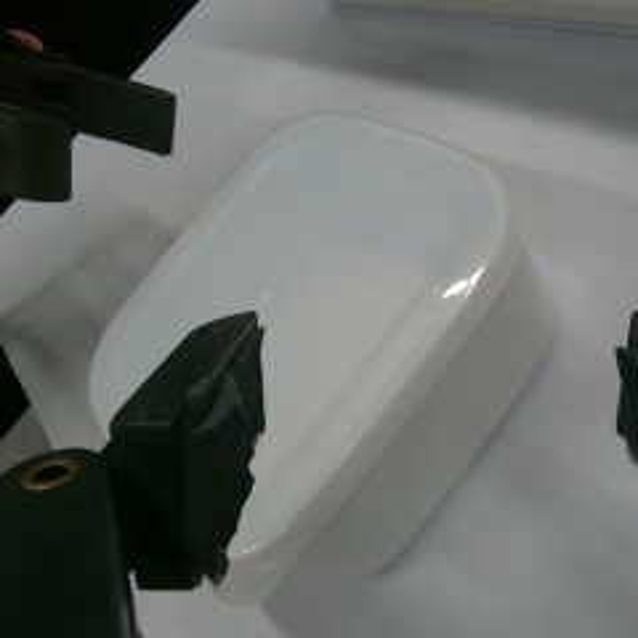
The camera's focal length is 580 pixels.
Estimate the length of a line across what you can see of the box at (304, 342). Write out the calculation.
Actual span ≈ 12.2 cm
Edges: (178, 237), (462, 473)
Span in the image = sqrt((462 - 178)^2 + (473 - 237)^2) = 369 px
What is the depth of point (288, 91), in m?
0.33
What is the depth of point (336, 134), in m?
0.18
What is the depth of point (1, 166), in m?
0.15
